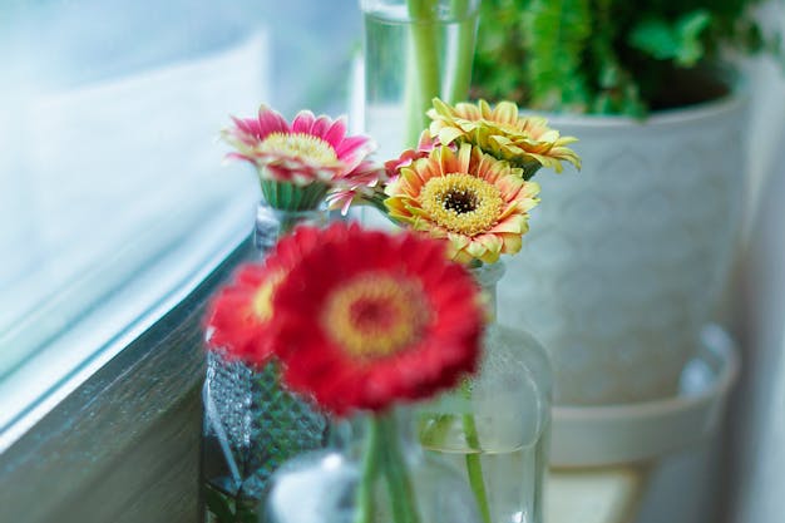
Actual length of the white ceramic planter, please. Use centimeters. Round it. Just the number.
15
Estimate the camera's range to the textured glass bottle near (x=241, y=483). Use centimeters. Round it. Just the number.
84
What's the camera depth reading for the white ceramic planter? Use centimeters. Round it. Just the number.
102
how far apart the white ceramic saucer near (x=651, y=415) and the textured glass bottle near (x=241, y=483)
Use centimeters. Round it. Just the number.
29
